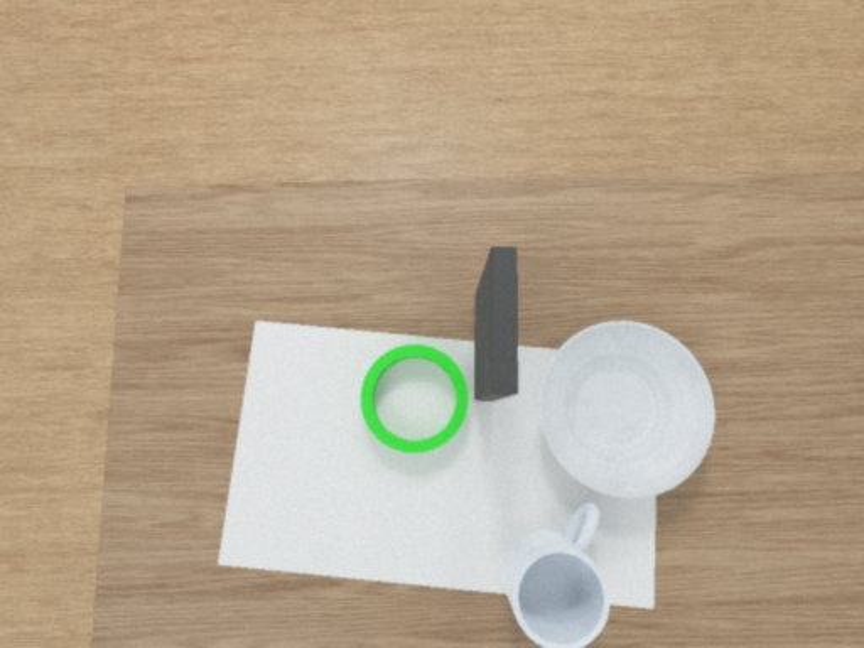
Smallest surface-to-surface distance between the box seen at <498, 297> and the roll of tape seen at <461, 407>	0.7 cm
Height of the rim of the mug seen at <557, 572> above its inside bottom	6.0 cm
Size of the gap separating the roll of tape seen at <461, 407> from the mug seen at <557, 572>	10.7 cm
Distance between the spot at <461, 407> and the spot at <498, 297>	14.6 cm
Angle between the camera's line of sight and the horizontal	80°
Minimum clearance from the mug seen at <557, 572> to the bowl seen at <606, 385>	1.1 cm
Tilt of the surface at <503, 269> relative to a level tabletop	0°
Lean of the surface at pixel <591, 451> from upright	51°
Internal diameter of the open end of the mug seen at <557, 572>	6.6 cm
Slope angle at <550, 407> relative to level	40°
